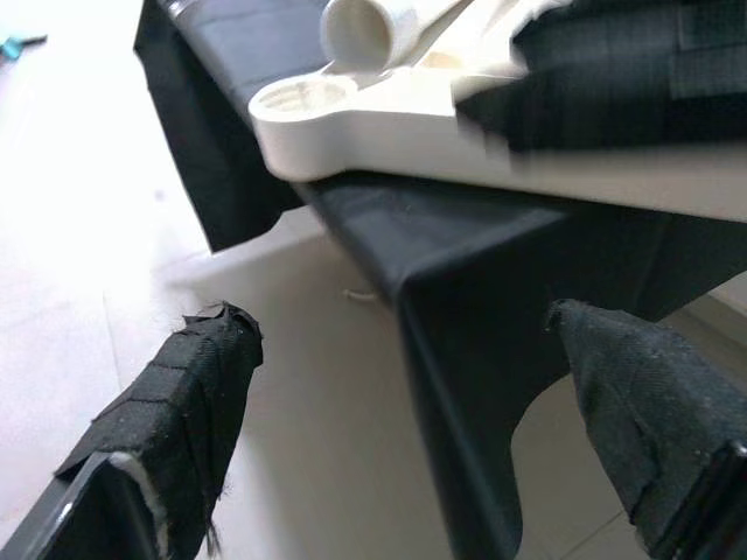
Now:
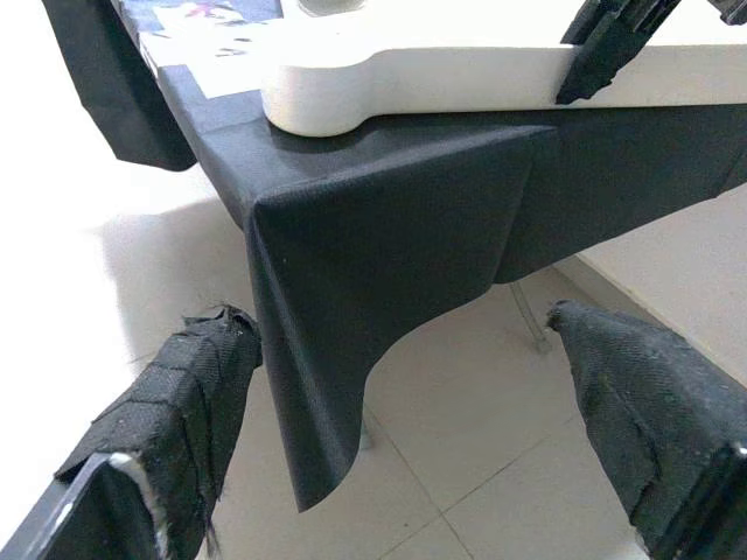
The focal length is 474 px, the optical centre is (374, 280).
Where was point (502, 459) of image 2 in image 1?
hidden
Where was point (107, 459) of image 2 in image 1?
on the gripper
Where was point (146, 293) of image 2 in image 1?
hidden
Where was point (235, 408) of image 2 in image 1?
on the gripper
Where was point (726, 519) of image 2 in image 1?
on the gripper
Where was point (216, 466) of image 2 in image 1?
on the gripper
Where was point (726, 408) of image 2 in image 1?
on the gripper
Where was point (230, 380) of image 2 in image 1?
on the gripper
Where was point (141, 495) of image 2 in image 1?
on the gripper
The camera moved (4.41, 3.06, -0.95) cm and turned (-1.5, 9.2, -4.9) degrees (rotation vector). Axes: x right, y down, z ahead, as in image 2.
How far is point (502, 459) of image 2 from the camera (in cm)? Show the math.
In image 1: hidden, so can't triangulate
Depth ≈ 84.4 cm
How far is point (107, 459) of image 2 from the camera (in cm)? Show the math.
In image 1: it moves with the camera, so can't triangulate
Depth ≈ 5.8 cm
